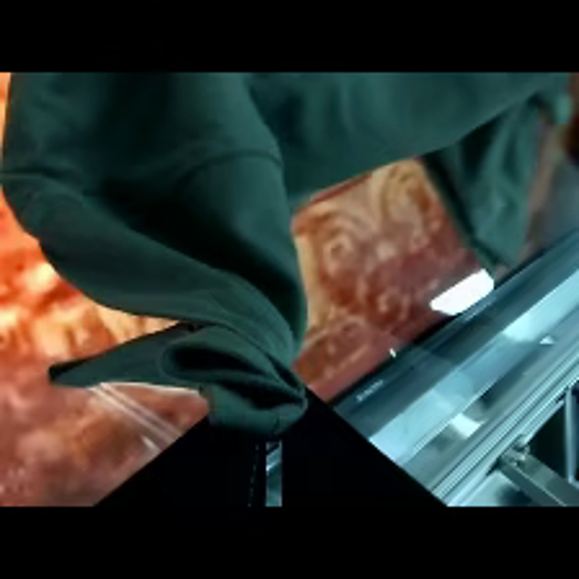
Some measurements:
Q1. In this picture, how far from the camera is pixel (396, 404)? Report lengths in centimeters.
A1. 45.5

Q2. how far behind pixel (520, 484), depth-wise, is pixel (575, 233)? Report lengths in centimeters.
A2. 11.9

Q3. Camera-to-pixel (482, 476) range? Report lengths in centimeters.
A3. 51.8

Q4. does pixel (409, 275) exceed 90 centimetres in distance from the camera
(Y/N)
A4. N.

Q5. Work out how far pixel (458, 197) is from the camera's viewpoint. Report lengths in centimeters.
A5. 46.4

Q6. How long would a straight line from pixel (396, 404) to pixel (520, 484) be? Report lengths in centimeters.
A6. 15.1

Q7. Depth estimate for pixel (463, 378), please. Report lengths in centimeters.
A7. 50.2

